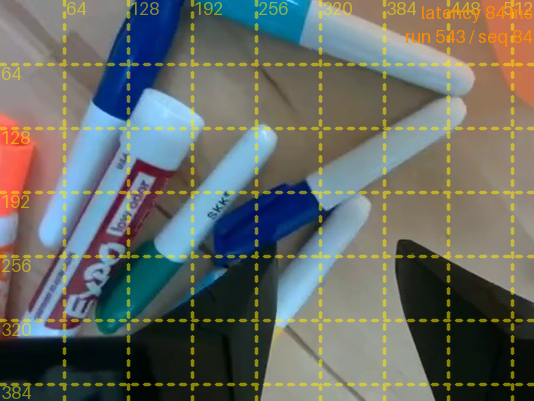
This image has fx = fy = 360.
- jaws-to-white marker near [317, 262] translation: left 1 centimetre, then down 1 centimetre, then forward 1 centimetre
